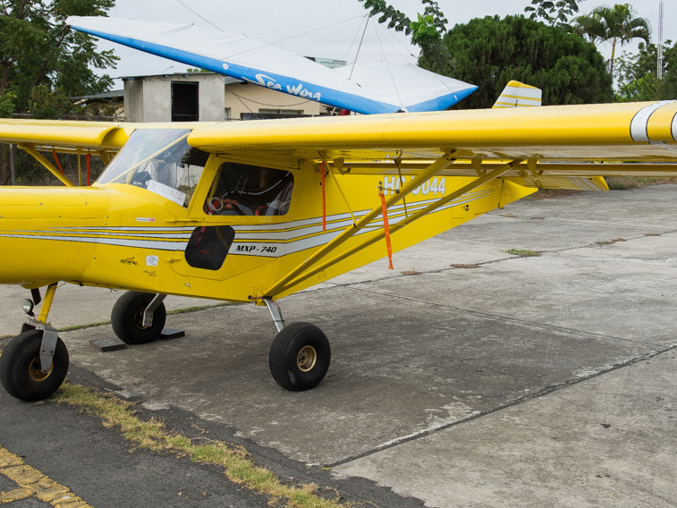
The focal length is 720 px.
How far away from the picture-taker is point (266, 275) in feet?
21.2

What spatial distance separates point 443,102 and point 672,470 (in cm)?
1018

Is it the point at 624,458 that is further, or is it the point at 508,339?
the point at 508,339

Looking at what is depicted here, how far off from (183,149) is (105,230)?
37.5 inches

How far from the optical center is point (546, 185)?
21.8 ft

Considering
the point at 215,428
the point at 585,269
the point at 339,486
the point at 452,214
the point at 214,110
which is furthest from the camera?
the point at 214,110

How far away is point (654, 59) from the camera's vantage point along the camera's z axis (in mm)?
46488

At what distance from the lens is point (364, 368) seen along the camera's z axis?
6427mm

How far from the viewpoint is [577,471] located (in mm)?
4300

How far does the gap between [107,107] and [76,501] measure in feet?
70.7

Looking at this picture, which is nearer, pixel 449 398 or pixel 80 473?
pixel 80 473

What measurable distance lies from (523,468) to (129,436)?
8.51 ft

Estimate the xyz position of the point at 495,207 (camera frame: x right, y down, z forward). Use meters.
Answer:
(1.83, -0.54, 8.34)

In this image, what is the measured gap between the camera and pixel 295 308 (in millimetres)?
8706

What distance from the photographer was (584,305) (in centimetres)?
863

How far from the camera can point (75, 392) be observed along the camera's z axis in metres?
5.85

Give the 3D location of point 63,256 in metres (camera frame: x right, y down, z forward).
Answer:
(-1.92, 0.01, 5.23)

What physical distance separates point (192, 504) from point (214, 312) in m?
4.58

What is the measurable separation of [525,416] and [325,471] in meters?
1.65

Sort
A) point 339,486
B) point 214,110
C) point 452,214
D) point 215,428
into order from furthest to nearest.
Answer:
1. point 214,110
2. point 452,214
3. point 215,428
4. point 339,486

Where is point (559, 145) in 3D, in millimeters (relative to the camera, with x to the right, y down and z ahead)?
(1317, -647, 4217)

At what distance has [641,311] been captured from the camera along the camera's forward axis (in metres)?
8.26

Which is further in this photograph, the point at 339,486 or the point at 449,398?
the point at 449,398
